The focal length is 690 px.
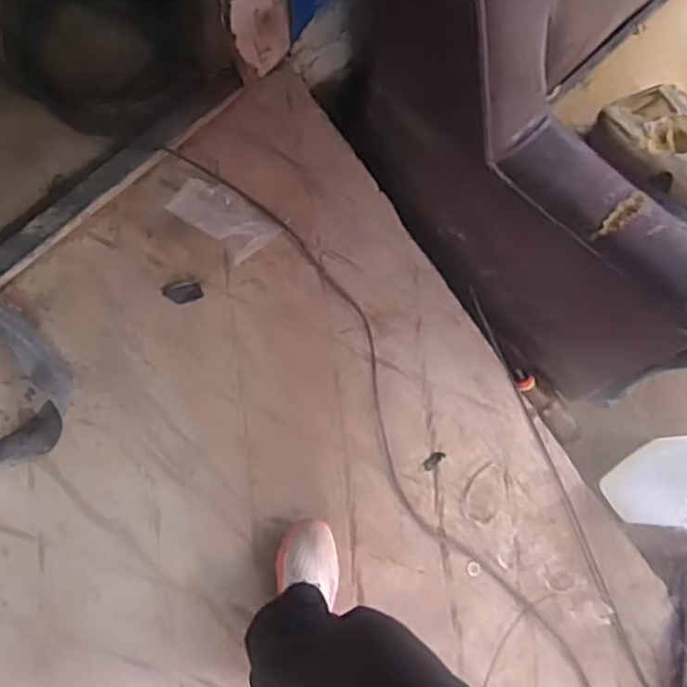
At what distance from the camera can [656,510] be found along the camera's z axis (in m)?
1.626

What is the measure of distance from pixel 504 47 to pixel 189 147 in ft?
1.791

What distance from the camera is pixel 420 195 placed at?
1392 millimetres

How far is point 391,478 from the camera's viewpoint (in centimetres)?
133.8

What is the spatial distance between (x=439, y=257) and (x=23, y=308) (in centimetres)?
82.4

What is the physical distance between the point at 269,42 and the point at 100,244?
1.584ft

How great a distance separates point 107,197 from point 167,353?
0.296m

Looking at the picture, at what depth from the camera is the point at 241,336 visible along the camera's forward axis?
1.242 meters

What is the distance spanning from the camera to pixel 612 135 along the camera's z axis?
56.30 inches

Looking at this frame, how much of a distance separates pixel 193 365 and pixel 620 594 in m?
0.965

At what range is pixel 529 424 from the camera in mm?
1469

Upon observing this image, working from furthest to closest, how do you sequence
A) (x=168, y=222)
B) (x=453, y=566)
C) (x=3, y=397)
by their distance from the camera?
(x=453, y=566) > (x=168, y=222) > (x=3, y=397)

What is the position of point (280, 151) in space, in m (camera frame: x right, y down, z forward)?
(-0.122, -0.360, 1.270)

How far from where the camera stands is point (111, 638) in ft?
3.736

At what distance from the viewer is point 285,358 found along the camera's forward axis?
1.275 m

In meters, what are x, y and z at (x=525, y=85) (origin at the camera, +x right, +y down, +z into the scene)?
(0.279, -0.415, 1.150)

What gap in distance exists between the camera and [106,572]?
1144 millimetres

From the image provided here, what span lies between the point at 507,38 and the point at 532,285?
1.498 feet

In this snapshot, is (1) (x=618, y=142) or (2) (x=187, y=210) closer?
(2) (x=187, y=210)

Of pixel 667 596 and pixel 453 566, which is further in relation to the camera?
pixel 667 596

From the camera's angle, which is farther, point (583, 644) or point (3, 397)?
point (583, 644)

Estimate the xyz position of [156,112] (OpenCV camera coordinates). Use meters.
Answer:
(-0.344, -0.426, 1.207)

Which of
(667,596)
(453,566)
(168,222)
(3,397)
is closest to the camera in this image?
(3,397)
